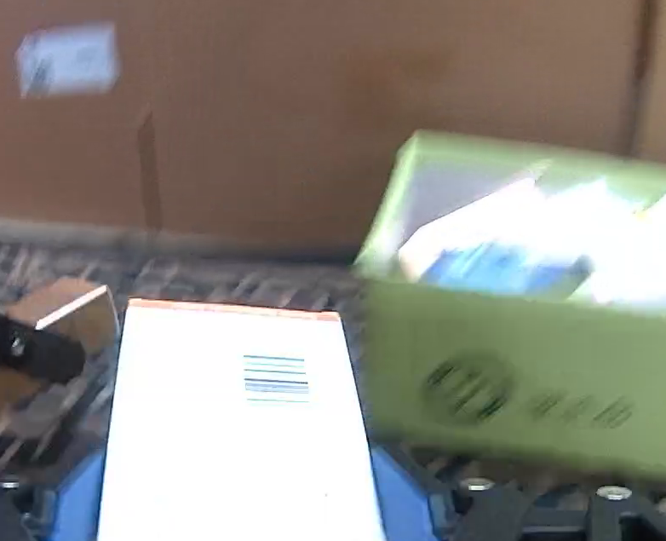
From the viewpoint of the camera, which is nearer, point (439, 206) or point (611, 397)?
point (611, 397)

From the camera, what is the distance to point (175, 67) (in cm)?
39.7

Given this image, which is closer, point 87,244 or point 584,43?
point 584,43

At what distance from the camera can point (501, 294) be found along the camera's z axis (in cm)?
20.9

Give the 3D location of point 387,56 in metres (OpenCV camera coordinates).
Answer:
(0.036, -0.132, 0.379)

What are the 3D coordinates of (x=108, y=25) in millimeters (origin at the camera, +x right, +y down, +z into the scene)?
(-146, -168, 387)

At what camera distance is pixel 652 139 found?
1.217 ft

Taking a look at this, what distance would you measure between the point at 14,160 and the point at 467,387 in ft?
1.260

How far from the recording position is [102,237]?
1.441 ft

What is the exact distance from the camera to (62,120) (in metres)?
0.422

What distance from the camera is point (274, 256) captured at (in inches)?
17.09

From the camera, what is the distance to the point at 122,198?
0.445 metres

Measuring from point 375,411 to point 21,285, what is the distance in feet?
0.798

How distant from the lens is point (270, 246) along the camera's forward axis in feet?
1.460

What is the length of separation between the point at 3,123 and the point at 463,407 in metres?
0.393

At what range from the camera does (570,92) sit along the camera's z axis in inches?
14.61

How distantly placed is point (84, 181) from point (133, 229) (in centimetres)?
5.2

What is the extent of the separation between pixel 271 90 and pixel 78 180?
0.162 meters

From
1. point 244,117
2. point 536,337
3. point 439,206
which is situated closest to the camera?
point 536,337

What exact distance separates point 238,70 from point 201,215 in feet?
0.357

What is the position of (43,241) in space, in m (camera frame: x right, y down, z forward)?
(-0.206, -0.022, 0.420)

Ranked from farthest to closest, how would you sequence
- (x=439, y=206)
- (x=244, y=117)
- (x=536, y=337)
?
(x=244, y=117)
(x=439, y=206)
(x=536, y=337)
